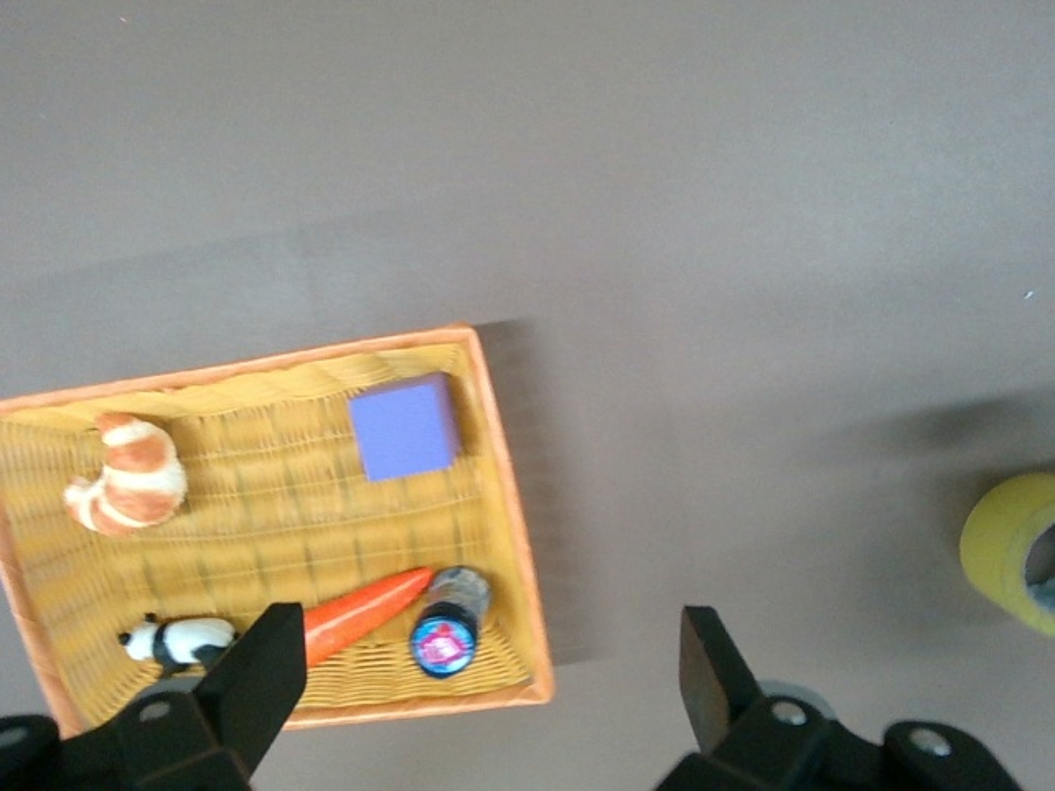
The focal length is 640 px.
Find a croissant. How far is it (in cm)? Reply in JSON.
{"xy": [140, 486], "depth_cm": 47.5}
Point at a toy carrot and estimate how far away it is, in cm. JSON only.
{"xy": [346, 618], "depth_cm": 50.3}
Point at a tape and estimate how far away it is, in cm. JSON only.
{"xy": [1009, 534], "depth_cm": 45.5}
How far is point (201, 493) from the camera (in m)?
0.524
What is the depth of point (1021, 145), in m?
0.457
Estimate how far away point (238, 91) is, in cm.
47.9
